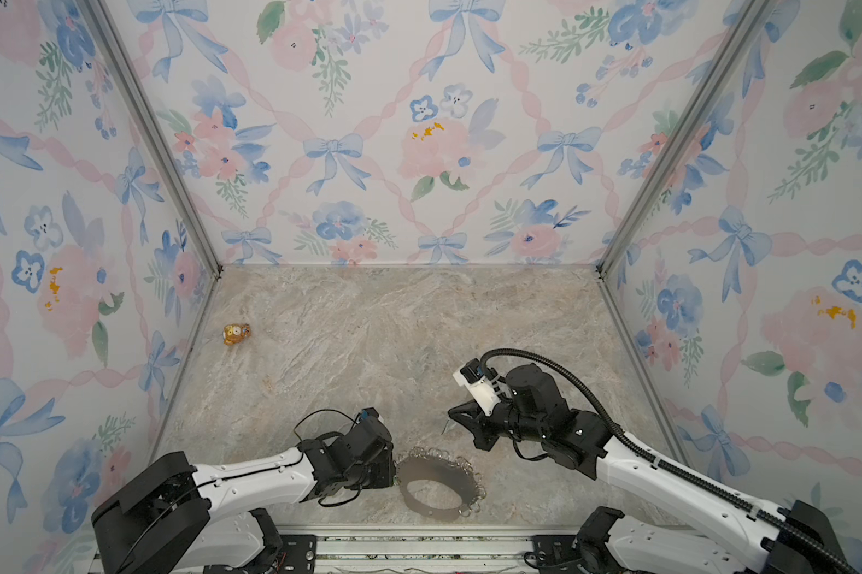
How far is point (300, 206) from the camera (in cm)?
110.7
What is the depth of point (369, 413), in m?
0.811
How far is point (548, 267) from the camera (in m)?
1.250
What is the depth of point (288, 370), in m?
1.012
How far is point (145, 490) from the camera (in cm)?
45.2
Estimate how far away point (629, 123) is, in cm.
93.2
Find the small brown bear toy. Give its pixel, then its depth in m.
(232, 333), 1.037 m
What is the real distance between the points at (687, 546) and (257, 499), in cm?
57.3
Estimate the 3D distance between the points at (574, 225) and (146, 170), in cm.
110.8
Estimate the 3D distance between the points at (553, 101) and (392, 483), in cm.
87.1
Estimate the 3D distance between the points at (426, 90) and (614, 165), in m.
0.508
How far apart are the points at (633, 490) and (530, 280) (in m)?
0.764
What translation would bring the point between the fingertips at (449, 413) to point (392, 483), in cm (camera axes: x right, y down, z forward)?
-11.0, 11.7, -4.0
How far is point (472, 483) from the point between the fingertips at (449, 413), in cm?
17.7
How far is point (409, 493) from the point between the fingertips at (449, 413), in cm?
19.7
